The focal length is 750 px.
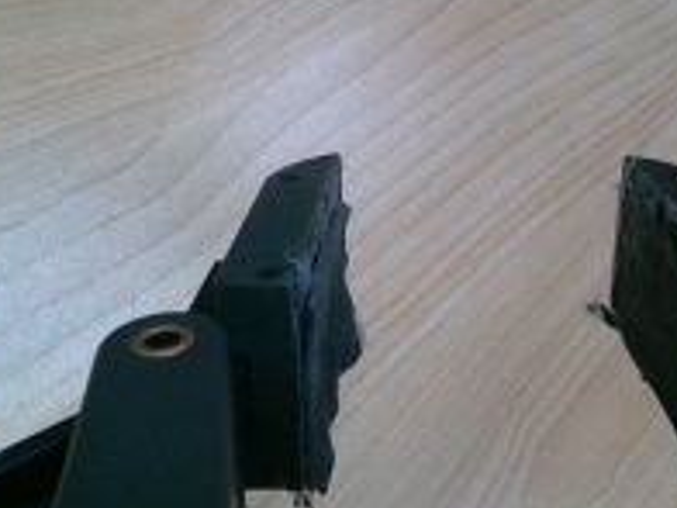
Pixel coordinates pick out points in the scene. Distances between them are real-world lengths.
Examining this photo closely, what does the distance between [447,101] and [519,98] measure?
0.03m

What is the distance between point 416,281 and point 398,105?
0.05 metres

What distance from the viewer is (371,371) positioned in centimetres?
18.3

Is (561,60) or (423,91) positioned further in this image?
(561,60)

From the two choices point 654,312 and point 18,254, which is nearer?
point 654,312

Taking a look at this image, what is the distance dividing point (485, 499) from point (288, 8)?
0.14 m

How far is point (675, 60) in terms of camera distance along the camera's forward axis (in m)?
0.28

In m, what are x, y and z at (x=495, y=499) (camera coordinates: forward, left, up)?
(0.183, -0.039, -0.060)

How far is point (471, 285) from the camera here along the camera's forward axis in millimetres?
204

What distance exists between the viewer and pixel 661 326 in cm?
9.2

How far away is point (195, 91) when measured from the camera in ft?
0.63

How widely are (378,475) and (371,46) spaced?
0.12 m

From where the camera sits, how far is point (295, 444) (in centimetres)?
8.1

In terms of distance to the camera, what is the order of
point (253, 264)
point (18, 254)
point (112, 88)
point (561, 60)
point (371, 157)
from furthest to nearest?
point (561, 60)
point (371, 157)
point (112, 88)
point (18, 254)
point (253, 264)

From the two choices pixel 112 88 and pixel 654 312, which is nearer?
pixel 654 312

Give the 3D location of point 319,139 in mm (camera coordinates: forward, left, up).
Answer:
(201, 5, 31)

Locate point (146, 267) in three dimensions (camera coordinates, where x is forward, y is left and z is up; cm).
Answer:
(17.0, 4.2, -0.3)

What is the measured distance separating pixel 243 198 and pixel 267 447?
0.11 metres

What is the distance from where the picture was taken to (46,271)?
161 millimetres

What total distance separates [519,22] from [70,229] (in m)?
0.17

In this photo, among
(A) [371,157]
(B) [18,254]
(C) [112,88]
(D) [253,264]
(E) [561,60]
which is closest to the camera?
(D) [253,264]

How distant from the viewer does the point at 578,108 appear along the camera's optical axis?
248mm

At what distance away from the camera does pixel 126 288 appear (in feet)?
0.55
